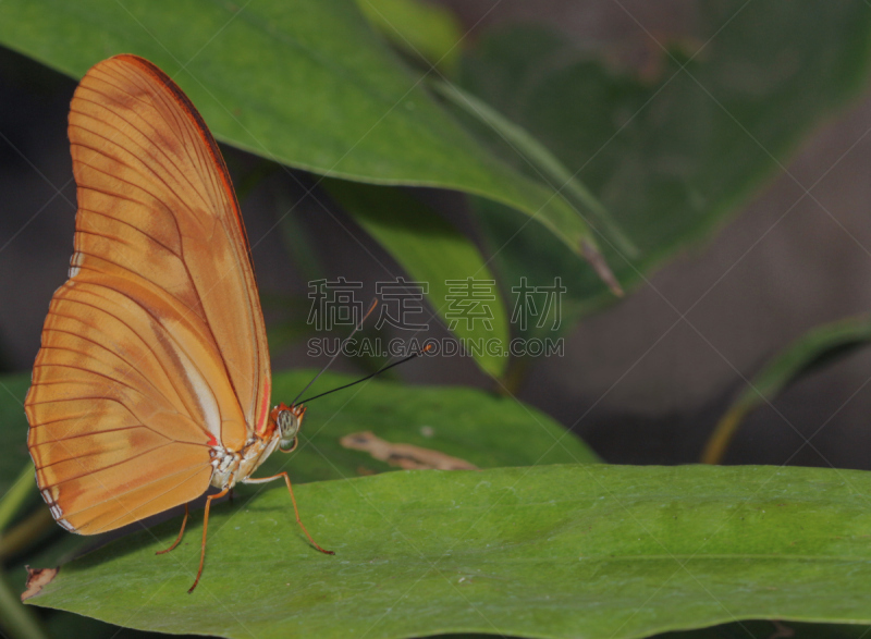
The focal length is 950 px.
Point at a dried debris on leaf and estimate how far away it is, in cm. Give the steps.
Location: (403, 453)
Endpoints: (339, 440), (477, 469)
Size in the image = sqrt((477 - 339)^2 + (469 - 440)^2) = 141 px
Real size: about 1.7 cm
Depth = focal length * real size / size in the image = 950 * 1.7 / 141 = 11.5 cm
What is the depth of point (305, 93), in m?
0.10
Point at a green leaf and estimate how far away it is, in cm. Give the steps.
Location: (430, 260)
Endpoints: (336, 180), (506, 360)
Size in the image = sqrt((506 - 336)^2 + (360 - 180)^2) = 248 px
Real size: about 3.1 cm
Depth = focal length * real size / size in the image = 950 * 3.1 / 248 = 11.9 cm
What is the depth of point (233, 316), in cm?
9.7
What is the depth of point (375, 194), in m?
0.12
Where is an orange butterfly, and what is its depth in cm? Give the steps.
Location: (151, 321)
Endpoints: (143, 60), (191, 587)
Size in the image = sqrt((191 - 143)^2 + (587 - 60)^2) = 529 px
Real size: about 5.4 cm
Depth = focal length * real size / size in the image = 950 * 5.4 / 529 = 9.7 cm
